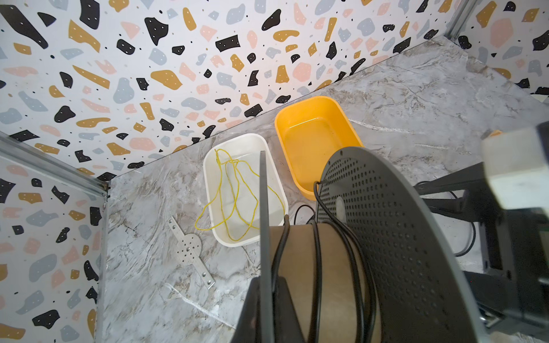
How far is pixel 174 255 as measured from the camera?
0.454 metres

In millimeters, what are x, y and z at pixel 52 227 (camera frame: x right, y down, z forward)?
(-523, 104, 460)

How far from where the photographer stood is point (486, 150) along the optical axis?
0.114 meters

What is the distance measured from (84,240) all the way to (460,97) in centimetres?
104.4

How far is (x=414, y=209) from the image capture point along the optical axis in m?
0.077

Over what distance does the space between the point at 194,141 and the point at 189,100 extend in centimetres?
13.7

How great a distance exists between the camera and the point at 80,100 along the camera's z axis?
0.414 meters

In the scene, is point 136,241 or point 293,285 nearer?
point 293,285

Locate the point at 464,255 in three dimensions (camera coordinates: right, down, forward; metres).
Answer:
(0.356, 0.127, 0.353)

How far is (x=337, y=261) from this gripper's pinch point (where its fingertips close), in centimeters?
4.7

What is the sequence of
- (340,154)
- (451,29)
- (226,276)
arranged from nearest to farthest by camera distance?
(340,154) < (226,276) < (451,29)

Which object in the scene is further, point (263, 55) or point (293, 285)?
point (263, 55)

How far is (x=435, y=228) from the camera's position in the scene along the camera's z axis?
7.0 cm

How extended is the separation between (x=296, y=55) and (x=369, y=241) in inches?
20.74

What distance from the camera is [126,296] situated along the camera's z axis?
0.435 metres

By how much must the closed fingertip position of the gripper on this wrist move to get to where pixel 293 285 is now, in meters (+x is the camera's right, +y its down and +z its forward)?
(0.013, 0.003, 0.012)

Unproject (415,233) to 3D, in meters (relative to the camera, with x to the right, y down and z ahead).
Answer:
(0.058, 0.020, 0.077)

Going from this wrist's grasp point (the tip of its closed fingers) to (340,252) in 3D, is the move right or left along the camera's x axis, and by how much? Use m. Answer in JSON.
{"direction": "right", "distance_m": 0.044}

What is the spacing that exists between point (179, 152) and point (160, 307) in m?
0.377

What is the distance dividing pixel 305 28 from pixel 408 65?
13.21 inches

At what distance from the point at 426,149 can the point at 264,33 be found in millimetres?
452

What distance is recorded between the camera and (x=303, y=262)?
4.47 inches

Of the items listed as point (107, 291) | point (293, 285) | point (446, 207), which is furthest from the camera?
point (107, 291)

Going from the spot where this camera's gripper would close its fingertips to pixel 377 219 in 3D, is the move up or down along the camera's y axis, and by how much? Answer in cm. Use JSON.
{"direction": "up", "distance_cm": 3.1}

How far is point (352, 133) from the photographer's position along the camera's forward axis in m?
0.428

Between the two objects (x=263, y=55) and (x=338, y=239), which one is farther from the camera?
(x=263, y=55)

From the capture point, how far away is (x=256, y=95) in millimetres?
562
